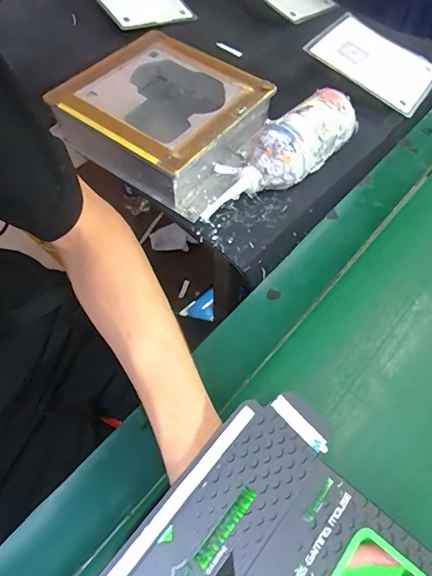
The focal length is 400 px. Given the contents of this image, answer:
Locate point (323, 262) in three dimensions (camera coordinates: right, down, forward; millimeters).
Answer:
(112, -27, 412)

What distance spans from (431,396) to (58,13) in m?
0.779

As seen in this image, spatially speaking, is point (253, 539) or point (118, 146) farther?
point (118, 146)

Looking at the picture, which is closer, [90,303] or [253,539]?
[253,539]

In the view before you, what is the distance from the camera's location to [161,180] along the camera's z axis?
0.443m

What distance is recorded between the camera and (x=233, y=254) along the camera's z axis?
0.442 meters

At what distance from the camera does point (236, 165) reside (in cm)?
51.3

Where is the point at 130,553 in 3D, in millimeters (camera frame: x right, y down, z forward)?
(-53, 164, 245)

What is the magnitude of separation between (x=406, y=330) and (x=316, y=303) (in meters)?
0.089

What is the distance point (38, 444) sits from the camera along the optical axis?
450 millimetres

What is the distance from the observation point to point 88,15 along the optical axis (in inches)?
26.14

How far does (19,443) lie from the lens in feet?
1.463

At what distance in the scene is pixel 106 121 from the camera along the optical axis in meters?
0.450

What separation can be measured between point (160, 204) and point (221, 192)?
0.076m

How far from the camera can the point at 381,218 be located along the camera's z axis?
0.452m

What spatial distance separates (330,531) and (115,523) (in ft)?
0.543

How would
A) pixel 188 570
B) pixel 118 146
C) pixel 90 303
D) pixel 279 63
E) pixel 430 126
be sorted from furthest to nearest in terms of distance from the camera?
pixel 279 63 > pixel 430 126 > pixel 118 146 > pixel 90 303 > pixel 188 570

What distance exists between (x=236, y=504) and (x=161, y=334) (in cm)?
13.1

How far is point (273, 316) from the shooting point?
39.4 cm

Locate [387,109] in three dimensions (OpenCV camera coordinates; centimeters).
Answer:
(22.7, -23.6, 52.6)

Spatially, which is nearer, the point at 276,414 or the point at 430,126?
the point at 276,414

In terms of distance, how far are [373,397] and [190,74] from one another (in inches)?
19.38

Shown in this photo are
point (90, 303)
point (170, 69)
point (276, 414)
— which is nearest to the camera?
point (276, 414)
